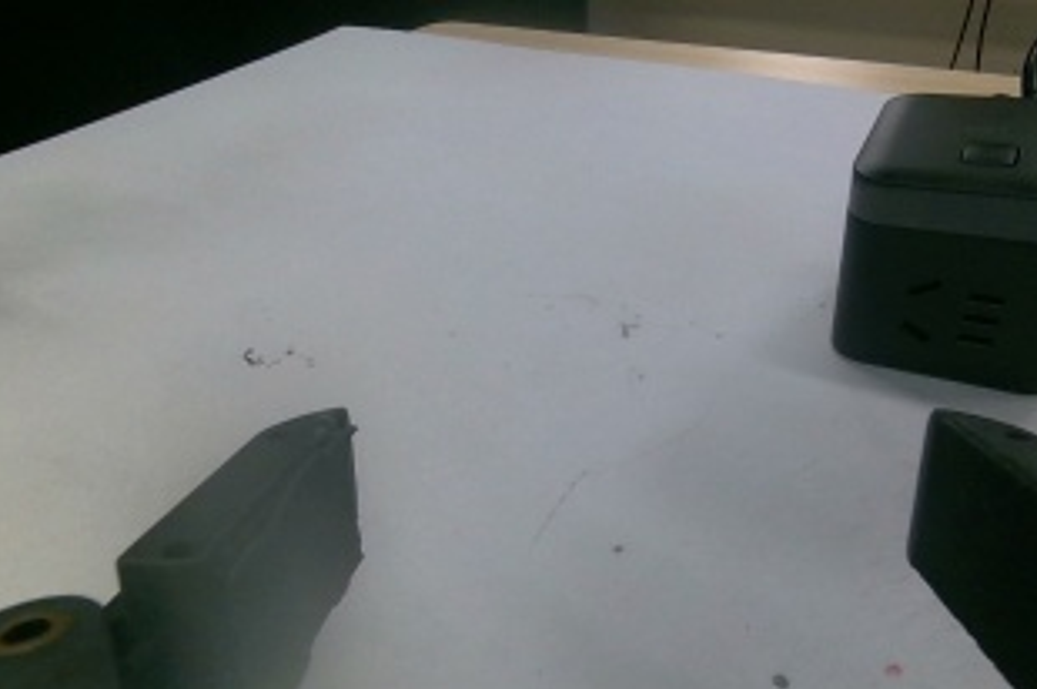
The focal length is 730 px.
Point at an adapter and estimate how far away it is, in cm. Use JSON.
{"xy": [995, 188], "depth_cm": 16.6}
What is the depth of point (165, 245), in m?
0.334
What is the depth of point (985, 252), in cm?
17.3
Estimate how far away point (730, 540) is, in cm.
16.9
